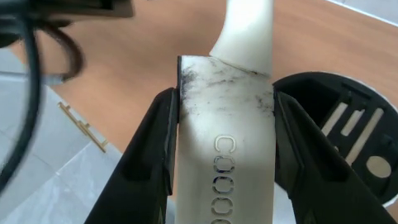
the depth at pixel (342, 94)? ~26.5 cm
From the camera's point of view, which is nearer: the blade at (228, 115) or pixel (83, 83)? the blade at (228, 115)
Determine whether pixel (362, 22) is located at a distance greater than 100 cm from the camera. no
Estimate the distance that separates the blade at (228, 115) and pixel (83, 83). ~55.1 cm
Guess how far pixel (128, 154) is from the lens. ~9.1 cm
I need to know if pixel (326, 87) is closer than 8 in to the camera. no
